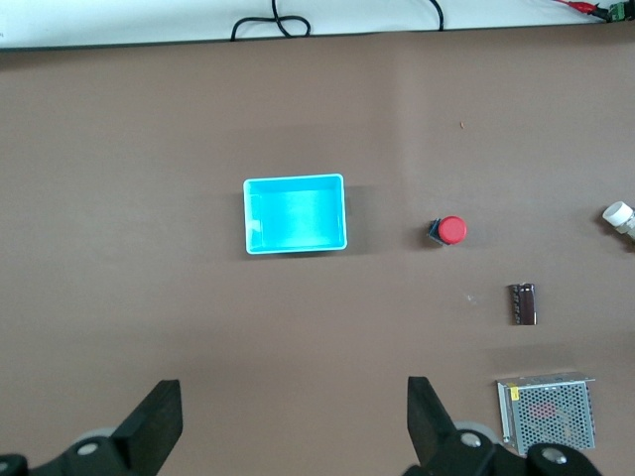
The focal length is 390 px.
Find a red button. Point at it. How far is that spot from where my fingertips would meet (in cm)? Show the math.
Where the fingertips would meet: at (296, 387), depth ≈ 16.4 cm
Red button: at (452, 228), depth ≈ 52.8 cm
Forward = object depth − fingertip depth = 52.8 − 16.4 = 36.4 cm
Right of the fingertips ≈ 19.2 cm
Down from the fingertips ≈ -8.1 cm
Total distance = √(forward² + right² + down²) = √(36.4² + 19.2² + (-8.1)²) = 41.9 cm
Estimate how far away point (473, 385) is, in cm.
59.7
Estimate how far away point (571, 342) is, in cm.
59.2
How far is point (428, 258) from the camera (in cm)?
60.9
